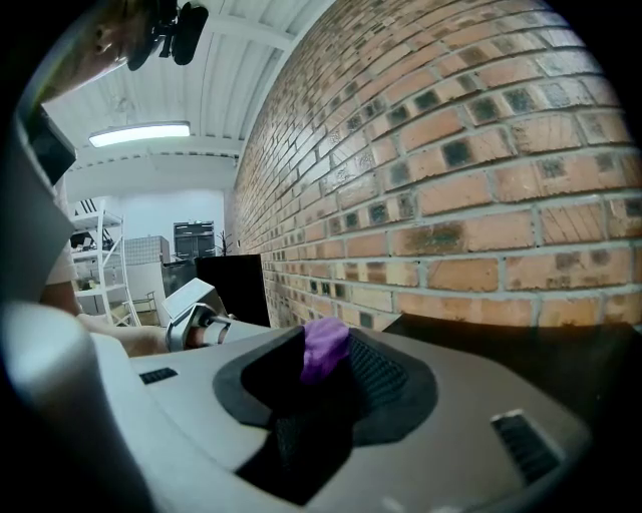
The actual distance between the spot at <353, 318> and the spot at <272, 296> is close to 0.713 m.
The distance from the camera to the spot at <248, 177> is 1.289 m.
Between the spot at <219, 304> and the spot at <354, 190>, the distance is 0.344 m.
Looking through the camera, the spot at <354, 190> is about 0.336 m away.
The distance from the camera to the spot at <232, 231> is 2.657 m.
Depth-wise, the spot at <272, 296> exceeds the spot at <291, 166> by 0.376 m.
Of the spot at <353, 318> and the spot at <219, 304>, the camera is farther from the spot at <353, 318>.
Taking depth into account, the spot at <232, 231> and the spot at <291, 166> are 2.630 m apart.
